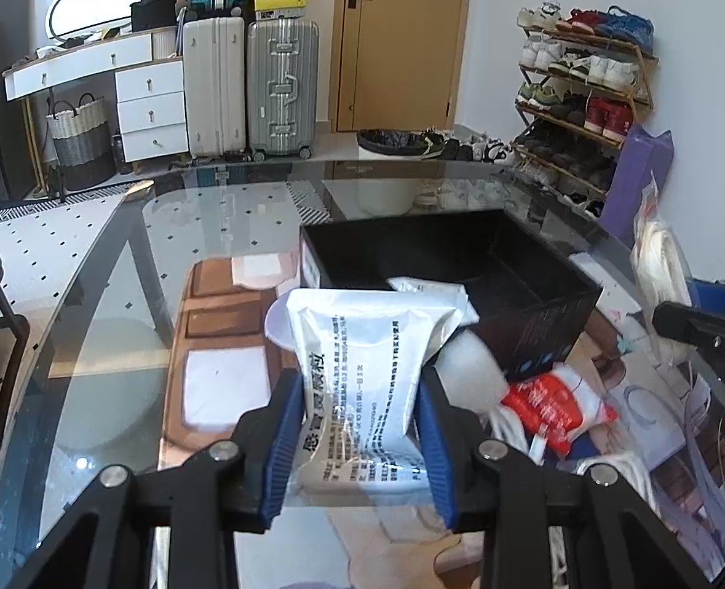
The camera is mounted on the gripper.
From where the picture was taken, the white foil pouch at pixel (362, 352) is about 122 mm away.
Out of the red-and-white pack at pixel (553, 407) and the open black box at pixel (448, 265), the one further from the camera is the open black box.
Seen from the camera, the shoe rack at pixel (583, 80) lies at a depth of 1194 mm.
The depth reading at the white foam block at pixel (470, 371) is 170 mm.
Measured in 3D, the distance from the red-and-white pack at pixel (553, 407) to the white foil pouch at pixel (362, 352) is 150 mm.
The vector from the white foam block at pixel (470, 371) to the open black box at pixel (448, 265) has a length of 157 mm.
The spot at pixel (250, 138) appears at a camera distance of 1745 mm.
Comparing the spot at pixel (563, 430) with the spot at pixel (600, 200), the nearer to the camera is the spot at pixel (563, 430).
